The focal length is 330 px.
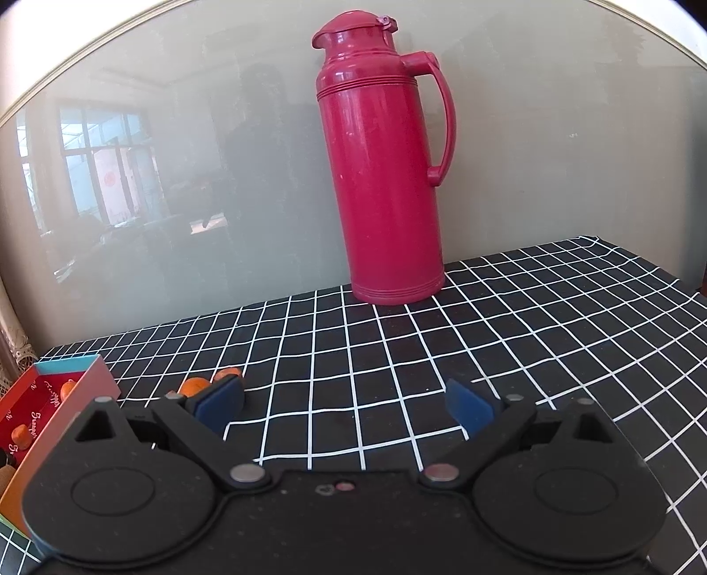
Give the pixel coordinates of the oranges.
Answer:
(195, 386)

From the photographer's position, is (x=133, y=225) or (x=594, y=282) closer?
(x=594, y=282)

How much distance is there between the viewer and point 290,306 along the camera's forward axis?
450 mm

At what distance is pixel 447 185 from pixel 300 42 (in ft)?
1.014

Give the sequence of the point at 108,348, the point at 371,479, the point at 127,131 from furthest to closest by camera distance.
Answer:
the point at 108,348 → the point at 127,131 → the point at 371,479

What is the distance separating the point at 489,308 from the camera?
1.150 ft

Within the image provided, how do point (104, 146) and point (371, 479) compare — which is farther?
point (104, 146)

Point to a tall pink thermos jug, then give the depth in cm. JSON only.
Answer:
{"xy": [380, 177], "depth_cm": 34.8}

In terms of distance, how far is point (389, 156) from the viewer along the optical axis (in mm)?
336

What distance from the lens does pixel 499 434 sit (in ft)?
0.226

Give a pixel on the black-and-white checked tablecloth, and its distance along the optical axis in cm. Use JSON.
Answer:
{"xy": [530, 319], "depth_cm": 31.4}

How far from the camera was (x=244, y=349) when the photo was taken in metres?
0.369

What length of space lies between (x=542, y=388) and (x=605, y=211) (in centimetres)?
49.9

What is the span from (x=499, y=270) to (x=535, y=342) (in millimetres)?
176

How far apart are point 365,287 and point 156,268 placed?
1.142 feet

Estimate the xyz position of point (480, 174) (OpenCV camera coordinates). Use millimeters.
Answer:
(206, -196, 453)

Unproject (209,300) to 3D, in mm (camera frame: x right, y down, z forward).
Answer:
(-225, -2, 509)

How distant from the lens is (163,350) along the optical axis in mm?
394

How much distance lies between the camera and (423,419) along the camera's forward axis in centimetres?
23.2

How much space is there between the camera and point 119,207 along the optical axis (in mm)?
432
